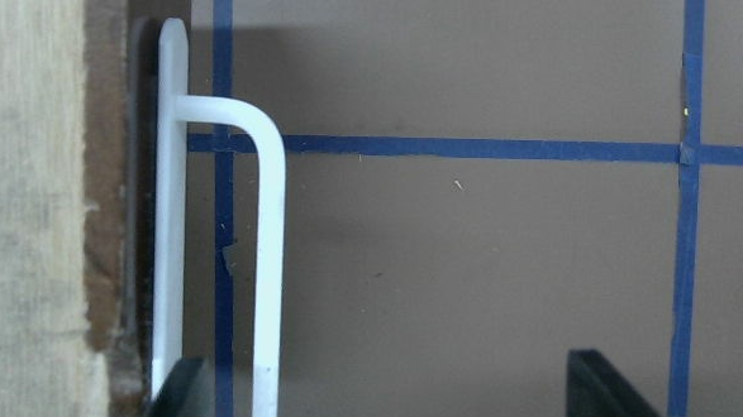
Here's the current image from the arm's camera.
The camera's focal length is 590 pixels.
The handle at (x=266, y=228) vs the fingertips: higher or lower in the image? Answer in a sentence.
The handle at (x=266, y=228) is higher in the image.

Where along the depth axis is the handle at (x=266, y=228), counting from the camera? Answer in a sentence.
The image puts the handle at (x=266, y=228) at a depth of 17.9 cm.

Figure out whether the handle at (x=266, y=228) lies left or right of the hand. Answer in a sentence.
Relative to the end effector, the handle at (x=266, y=228) falls on the left.

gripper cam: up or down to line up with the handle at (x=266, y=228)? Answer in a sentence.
Seen from the hand camera, aiming at the handle at (x=266, y=228) calls for a shift up.

